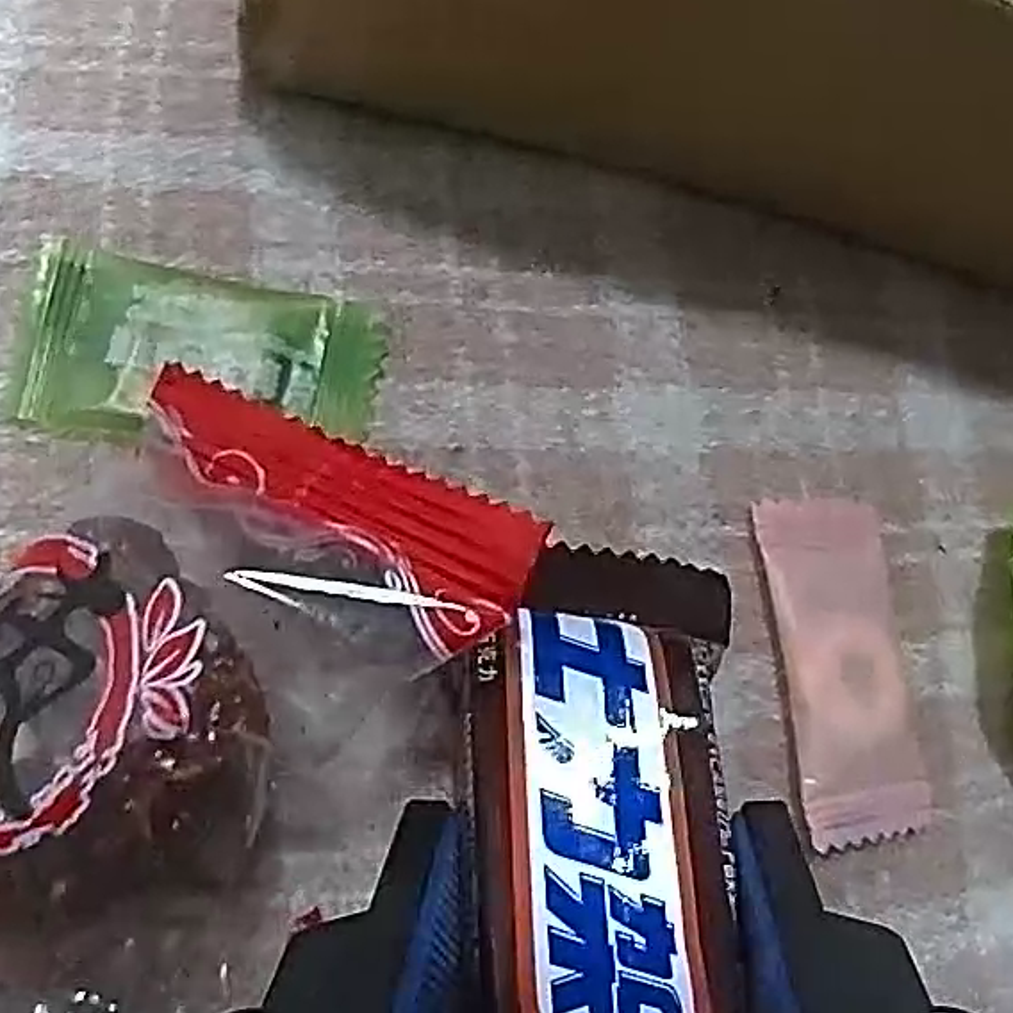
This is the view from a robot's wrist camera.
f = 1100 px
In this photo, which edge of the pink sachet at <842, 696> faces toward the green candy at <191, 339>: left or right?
left
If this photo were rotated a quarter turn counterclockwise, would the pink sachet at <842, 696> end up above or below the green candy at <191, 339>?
above
